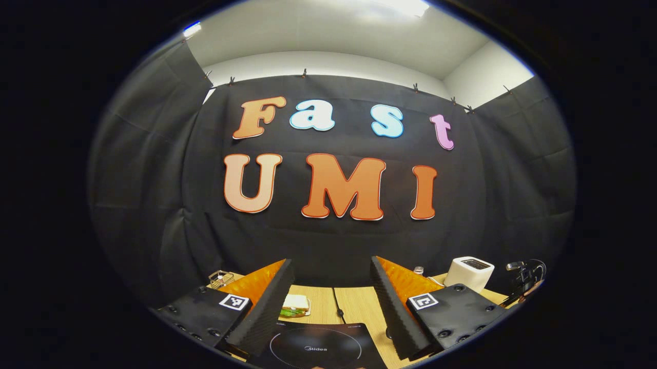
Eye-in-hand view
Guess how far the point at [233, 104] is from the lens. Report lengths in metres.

I'd say 0.755 m.

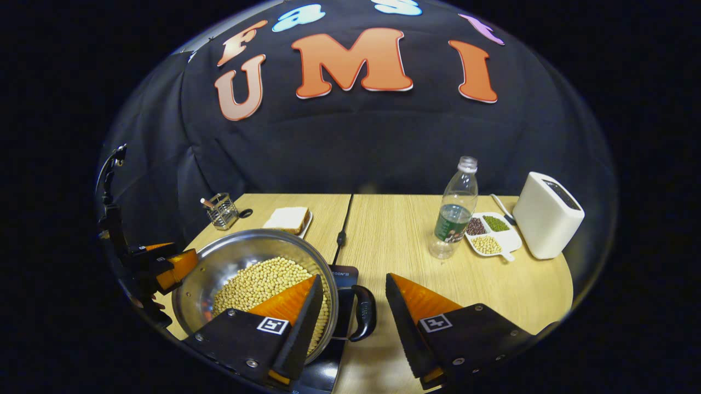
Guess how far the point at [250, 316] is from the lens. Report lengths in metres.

I'd say 0.073 m.

